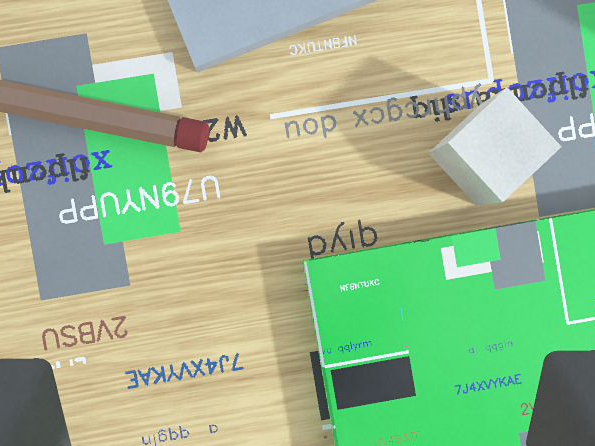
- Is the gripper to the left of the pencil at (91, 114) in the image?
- No
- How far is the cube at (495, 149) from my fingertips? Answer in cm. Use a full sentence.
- Measured at the fingertips, my distance to the cube at (495, 149) is 11.5 centimeters.
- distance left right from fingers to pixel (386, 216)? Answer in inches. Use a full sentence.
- Lining my fingers up with pixel (386, 216) takes a sideways move of 1.2 inches to the right.
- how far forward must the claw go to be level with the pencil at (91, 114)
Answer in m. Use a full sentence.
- Along the gripper's pointing direction, the pencil at (91, 114) lies ahead of the fingertips by 0.116 meters.
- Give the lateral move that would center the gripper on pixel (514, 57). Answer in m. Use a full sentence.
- The horizontal offset in the image from the tool tip to pixel (514, 57) is 0.075 meters to the right.
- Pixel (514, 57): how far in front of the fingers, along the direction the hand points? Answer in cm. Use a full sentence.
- The forward offset of pixel (514, 57) from the gripper's fingertips along the gripper's pointing direction is 13.5 centimeters.
